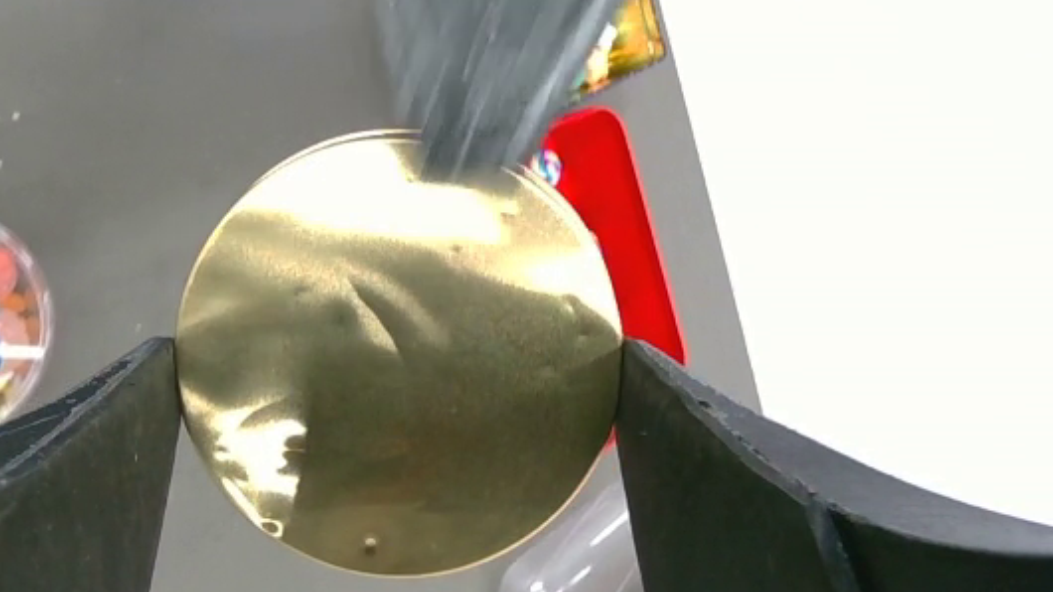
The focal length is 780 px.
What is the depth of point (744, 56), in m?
0.578
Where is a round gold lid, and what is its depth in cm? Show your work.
Location: (398, 352)
Edges: (188, 286), (610, 431)
Apparent span = sqrt((610 - 188)^2 + (431 - 286)^2) = 446 px
Physical span ≈ 8.1 cm
Depth = focal length * physical span / apparent span = 780 * 8.1 / 446 = 14.2 cm
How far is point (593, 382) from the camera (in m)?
0.139
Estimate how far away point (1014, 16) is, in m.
0.452
